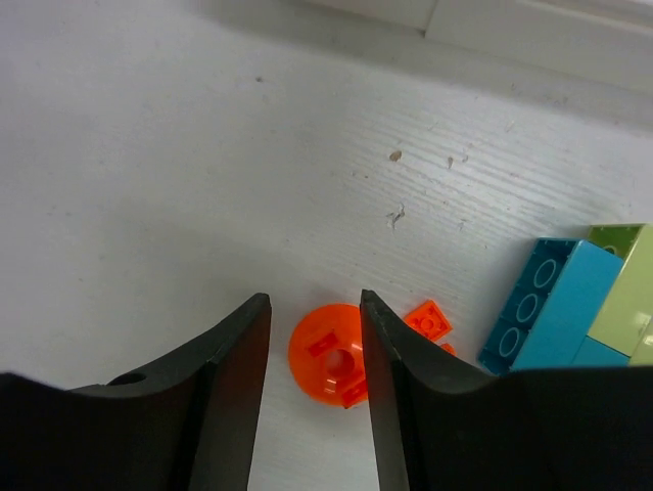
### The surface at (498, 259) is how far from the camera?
181 millimetres

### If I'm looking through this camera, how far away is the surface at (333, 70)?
180 millimetres

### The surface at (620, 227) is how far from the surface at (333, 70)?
137 millimetres

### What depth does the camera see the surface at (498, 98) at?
179 millimetres

